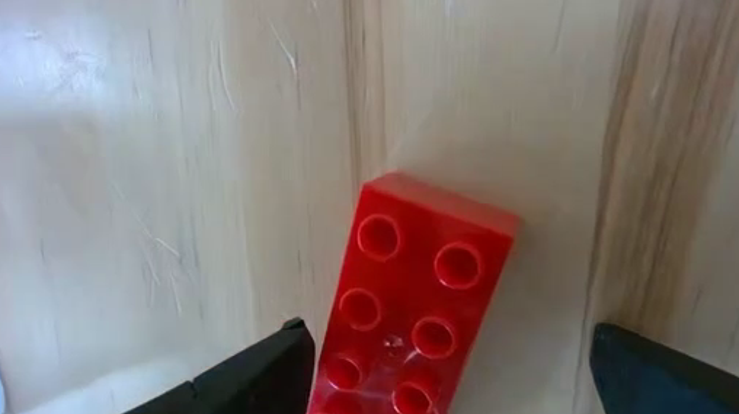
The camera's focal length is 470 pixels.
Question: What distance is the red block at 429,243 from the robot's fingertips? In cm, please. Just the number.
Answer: 2.9

